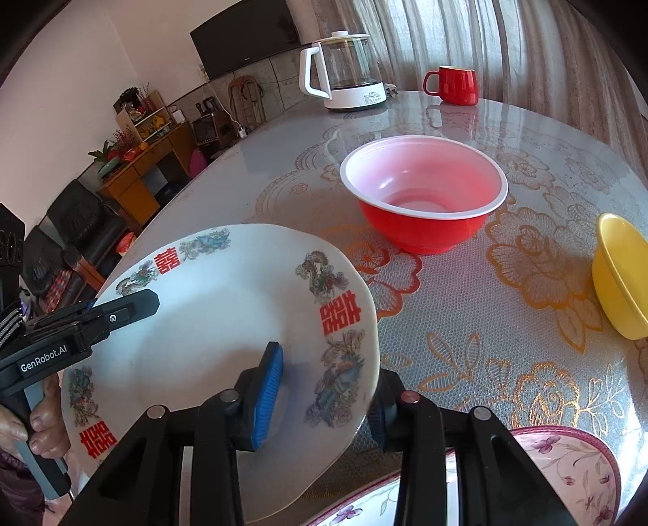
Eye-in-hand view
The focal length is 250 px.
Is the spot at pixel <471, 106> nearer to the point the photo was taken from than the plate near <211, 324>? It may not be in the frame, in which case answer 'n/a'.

No

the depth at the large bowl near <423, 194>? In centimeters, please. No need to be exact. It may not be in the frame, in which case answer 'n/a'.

19 cm

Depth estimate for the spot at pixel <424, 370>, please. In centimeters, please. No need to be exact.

12 cm

